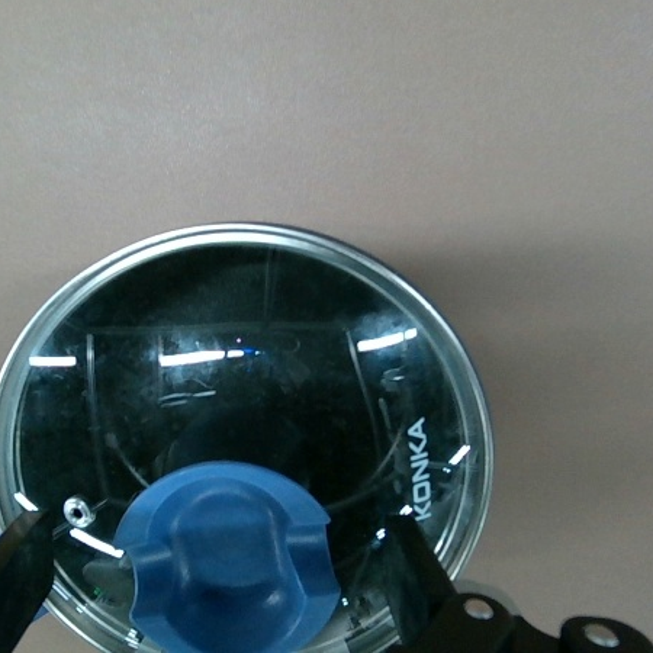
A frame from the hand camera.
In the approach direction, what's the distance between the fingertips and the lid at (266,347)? 2.6 cm
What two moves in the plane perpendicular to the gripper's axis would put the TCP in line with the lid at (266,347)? 1.4 cm to the right, 4.8 cm up
